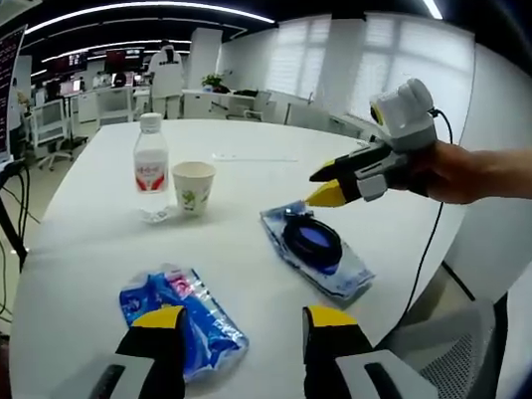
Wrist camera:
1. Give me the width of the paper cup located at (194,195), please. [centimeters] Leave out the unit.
5.8
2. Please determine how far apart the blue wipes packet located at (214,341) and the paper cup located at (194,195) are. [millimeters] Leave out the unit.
227
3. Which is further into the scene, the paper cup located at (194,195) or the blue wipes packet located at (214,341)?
paper cup
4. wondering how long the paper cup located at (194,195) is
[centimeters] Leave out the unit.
9.5
